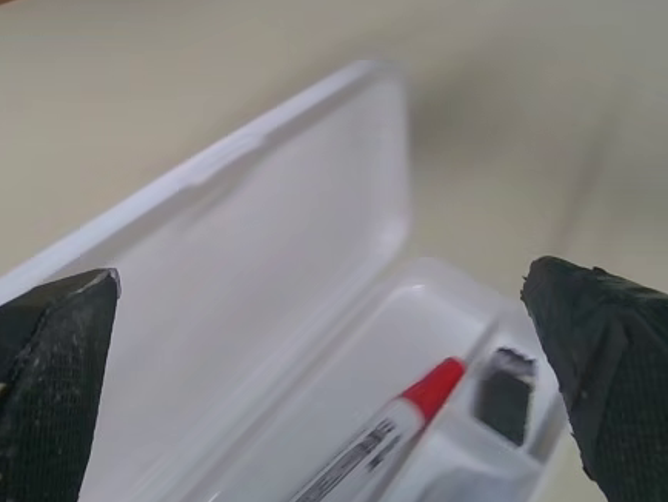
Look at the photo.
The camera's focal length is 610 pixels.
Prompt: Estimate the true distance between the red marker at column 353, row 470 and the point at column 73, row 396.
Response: 154 millimeters.

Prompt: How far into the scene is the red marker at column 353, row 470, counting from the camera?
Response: 214 millimeters.

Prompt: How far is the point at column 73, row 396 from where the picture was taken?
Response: 78 millimeters.

